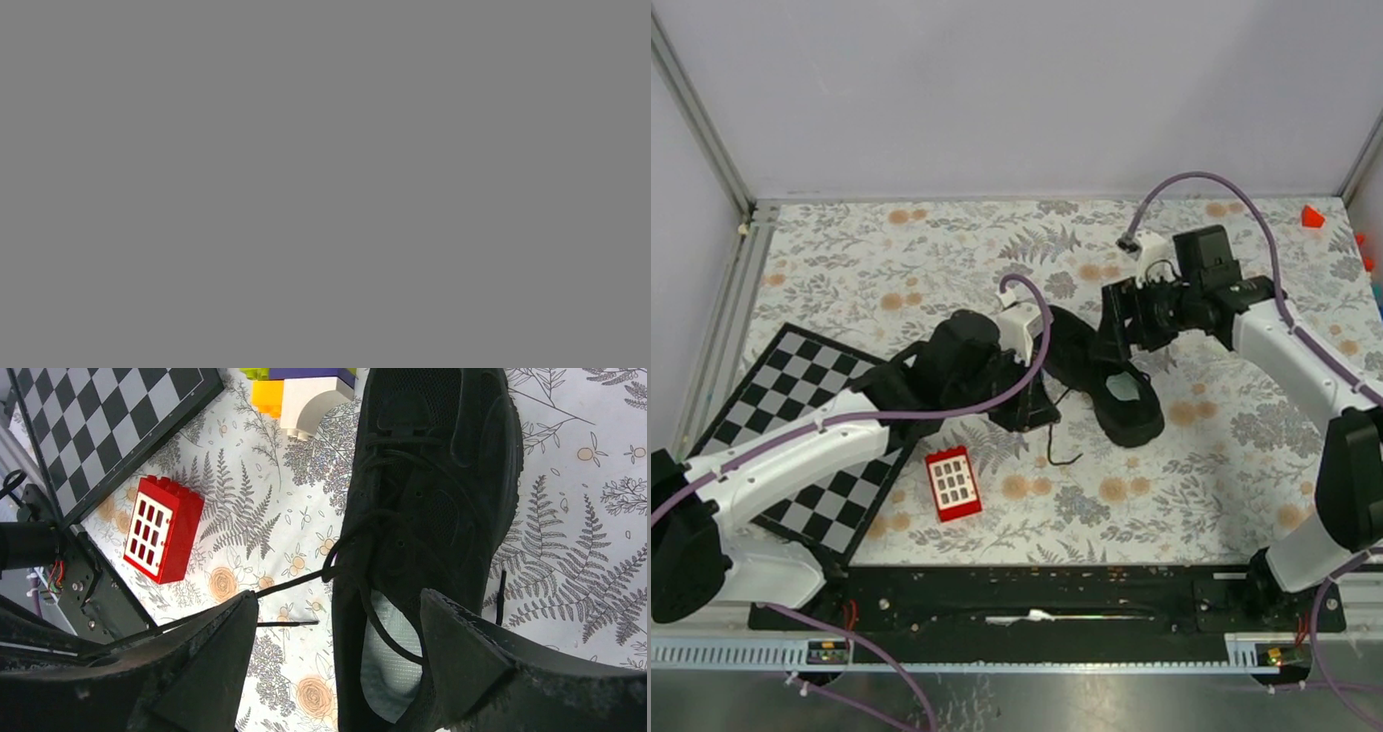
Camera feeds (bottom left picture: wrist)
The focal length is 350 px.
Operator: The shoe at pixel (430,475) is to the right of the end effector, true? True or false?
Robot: true
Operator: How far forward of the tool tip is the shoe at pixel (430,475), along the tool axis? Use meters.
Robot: roughly 0.072m
